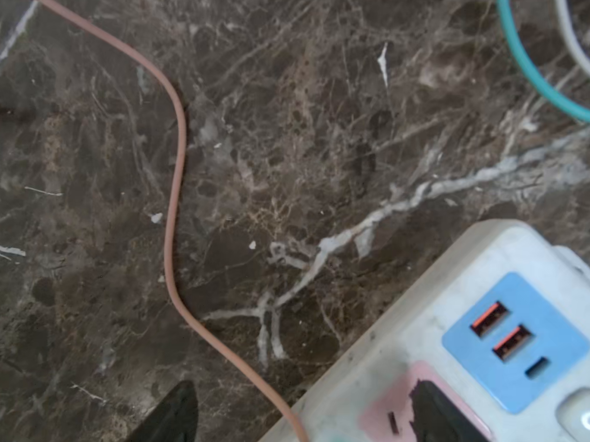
Teleop check: in the wrist view, should I jog up or down to line up with the power strip @ (506, 326), and how far? Answer in a sentence.
Jog 0.7 inches up.
Estimate the left/right move needed to align the gripper with the power strip @ (506, 326). Tell me briefly.
About 2.7 inches right.
After going 0.9 inches forward, am I still short of the power strip @ (506, 326)? True or false?
false
